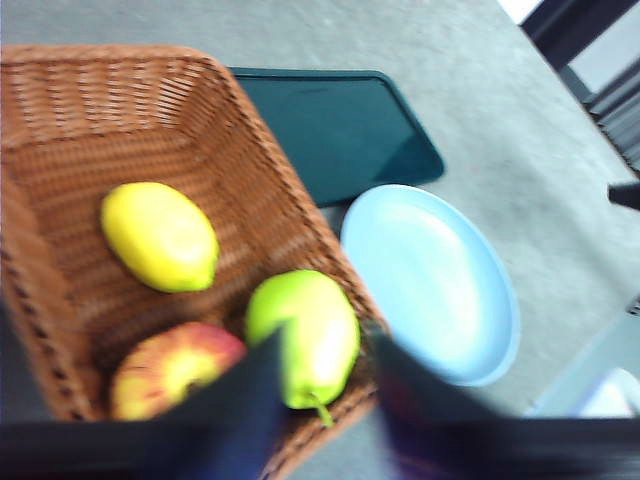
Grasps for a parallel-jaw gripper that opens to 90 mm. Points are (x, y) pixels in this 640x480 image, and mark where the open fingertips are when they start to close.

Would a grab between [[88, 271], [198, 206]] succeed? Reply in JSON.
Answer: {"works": true}

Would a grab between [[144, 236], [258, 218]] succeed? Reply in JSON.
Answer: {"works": false, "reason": "finger_hits_object"}

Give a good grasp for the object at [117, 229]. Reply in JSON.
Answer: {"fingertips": [[84, 256], [218, 232]]}

